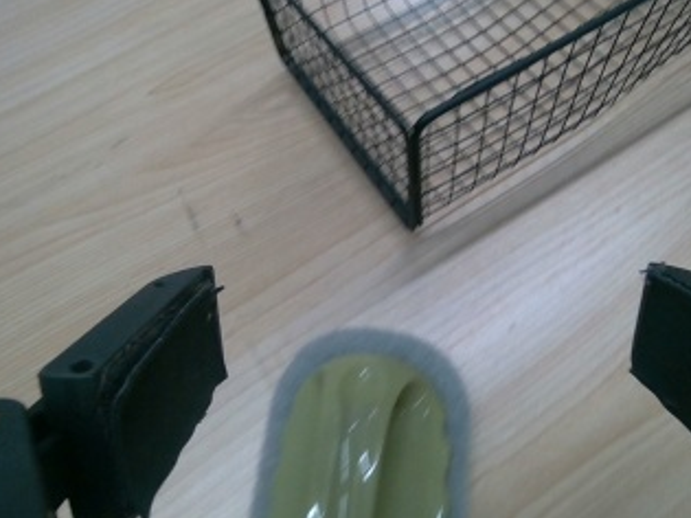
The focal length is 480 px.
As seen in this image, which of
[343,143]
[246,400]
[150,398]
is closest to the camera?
[150,398]

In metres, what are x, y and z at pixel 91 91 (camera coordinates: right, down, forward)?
(-0.163, -0.108, 0.312)

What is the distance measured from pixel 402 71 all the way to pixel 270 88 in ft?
0.263

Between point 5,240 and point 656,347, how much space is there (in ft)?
1.016

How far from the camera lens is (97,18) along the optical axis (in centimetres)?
34.2

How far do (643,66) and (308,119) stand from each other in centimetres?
19.2

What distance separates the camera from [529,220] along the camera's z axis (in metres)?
0.231

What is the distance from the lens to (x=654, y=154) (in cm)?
23.6

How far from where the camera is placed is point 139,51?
322mm

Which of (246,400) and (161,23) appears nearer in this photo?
(246,400)

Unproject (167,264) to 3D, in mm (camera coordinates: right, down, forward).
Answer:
(-91, 3, 250)

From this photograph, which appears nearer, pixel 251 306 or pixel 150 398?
pixel 150 398

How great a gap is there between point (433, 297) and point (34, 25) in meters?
0.346

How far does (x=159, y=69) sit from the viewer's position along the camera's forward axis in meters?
0.312

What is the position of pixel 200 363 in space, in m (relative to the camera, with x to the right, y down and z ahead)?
(-0.025, 0.018, 0.085)

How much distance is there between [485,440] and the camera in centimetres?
19.3

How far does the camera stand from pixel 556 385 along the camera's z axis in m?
0.197

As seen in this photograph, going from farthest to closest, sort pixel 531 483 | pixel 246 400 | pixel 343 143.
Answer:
pixel 343 143 > pixel 246 400 > pixel 531 483

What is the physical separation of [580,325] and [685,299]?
14.0cm

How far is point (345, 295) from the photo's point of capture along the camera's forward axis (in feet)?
0.750

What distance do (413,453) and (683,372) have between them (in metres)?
0.103

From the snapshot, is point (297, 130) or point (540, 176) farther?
point (297, 130)

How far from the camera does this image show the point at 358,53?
0.955 feet
